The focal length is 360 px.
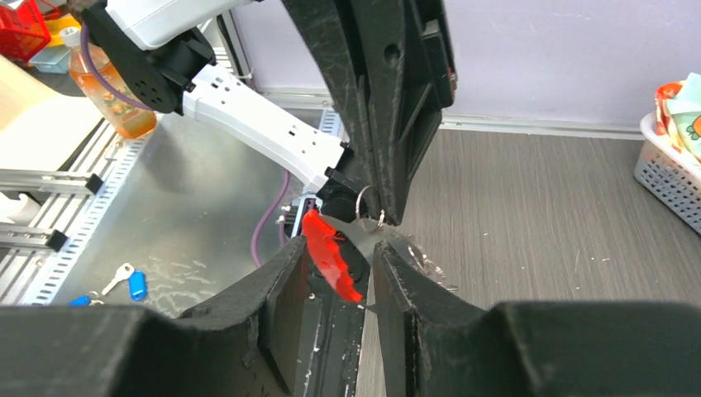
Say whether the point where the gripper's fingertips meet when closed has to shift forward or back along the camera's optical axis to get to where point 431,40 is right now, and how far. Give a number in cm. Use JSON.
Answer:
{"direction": "forward", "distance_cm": 3.0}

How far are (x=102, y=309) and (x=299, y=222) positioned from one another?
546mm

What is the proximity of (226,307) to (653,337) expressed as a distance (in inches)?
2.81

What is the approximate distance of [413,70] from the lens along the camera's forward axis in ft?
0.617

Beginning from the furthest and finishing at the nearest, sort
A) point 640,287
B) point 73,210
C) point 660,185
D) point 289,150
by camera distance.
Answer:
point 73,210, point 660,185, point 640,287, point 289,150

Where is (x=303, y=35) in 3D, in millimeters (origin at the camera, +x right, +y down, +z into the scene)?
(-20, -79, 167)

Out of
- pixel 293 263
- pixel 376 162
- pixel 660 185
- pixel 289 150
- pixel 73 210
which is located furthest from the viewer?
pixel 73 210

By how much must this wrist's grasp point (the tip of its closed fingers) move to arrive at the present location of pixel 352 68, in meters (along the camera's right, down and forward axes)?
(0.006, -0.081, 0.018)

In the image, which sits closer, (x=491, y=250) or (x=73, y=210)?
(x=491, y=250)

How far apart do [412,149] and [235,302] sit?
149 mm

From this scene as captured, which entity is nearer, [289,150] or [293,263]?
[293,263]

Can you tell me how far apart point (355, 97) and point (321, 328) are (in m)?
0.380

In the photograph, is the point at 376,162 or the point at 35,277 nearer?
the point at 376,162

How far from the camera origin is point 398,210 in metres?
0.181

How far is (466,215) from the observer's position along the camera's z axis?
564 mm

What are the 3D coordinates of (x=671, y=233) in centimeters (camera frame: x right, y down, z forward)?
(47.9, 4.5, 52.1)

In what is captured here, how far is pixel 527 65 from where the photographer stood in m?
0.632

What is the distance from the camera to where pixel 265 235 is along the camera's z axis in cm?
56.6

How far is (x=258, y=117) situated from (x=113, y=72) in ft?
1.166

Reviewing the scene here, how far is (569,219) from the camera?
546 mm

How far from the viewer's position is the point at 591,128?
2.159 feet

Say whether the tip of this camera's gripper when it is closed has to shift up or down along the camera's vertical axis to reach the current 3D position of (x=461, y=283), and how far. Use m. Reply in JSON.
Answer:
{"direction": "down", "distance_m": 0.095}

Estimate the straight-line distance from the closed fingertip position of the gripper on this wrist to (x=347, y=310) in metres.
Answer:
0.365

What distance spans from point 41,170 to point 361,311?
62.1 cm

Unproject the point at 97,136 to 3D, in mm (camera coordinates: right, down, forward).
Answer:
(-509, -137, 724)

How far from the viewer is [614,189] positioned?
1.870 ft

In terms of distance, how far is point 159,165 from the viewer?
2.184 ft
